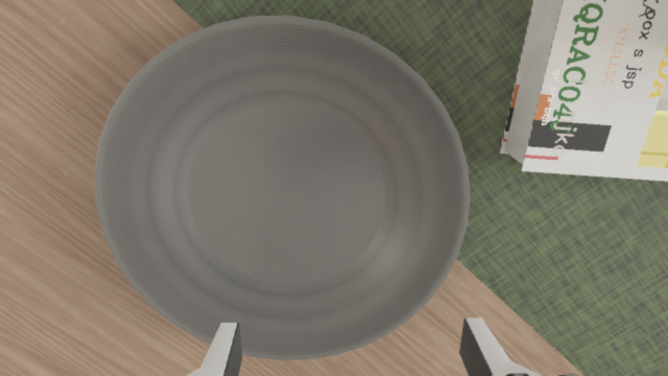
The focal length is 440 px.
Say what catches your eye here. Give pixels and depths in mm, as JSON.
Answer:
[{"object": "plate", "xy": [282, 186], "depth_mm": 227}]

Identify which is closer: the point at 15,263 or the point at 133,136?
the point at 133,136

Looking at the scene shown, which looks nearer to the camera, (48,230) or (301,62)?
(301,62)

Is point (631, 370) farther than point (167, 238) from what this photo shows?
Yes

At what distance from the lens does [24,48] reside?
0.673ft

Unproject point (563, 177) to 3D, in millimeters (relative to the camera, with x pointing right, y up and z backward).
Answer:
(120, 6, -230)

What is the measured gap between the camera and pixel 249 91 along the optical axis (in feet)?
0.674

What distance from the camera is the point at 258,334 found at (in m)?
0.247

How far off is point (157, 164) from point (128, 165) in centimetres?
1.3

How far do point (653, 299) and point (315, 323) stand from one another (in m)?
0.200

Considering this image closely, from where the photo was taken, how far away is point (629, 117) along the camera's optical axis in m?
0.190

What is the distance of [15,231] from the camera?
24.0 centimetres

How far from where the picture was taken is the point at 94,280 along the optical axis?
0.827 ft

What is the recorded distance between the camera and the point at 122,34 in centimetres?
20.3

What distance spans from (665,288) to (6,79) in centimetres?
37.1

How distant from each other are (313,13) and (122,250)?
15.0 cm

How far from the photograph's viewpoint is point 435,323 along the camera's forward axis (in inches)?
10.39

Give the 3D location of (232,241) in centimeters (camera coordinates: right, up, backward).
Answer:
(-5.5, -2.9, -23.9)
